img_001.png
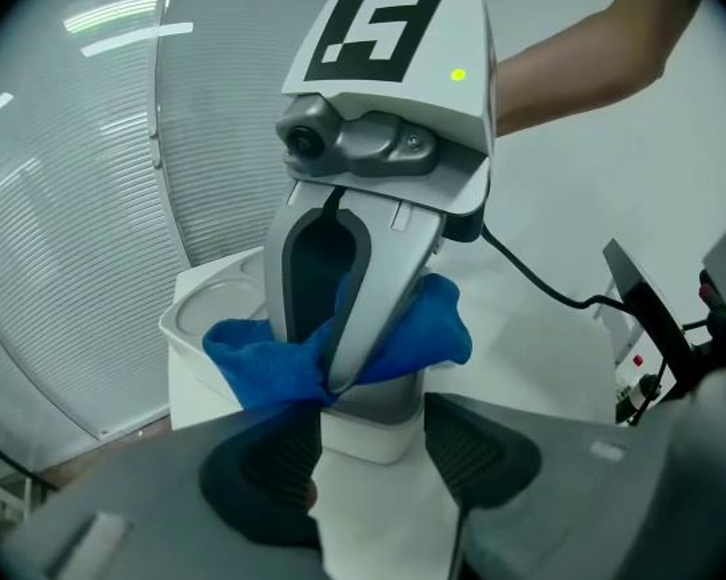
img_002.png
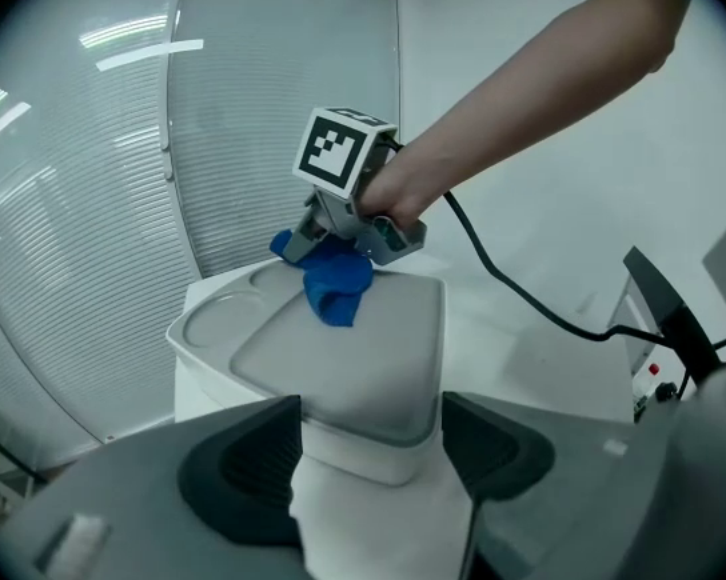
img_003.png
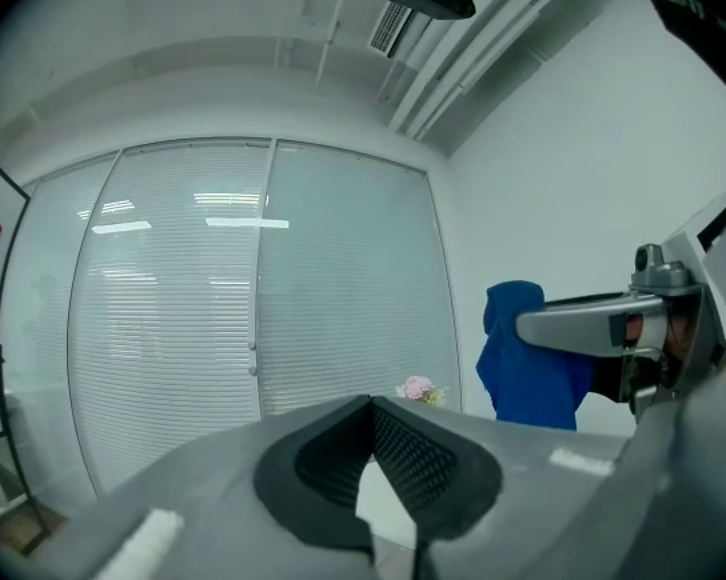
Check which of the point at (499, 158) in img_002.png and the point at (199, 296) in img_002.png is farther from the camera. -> point at (199, 296) in img_002.png
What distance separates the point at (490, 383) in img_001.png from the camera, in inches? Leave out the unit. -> 8.3
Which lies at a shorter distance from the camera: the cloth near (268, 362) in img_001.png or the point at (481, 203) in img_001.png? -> point at (481, 203) in img_001.png
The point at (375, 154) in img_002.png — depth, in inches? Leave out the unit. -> 6.6
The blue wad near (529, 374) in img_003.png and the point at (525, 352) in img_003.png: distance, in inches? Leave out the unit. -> 0.7
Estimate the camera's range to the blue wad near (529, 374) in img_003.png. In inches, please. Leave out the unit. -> 4.7
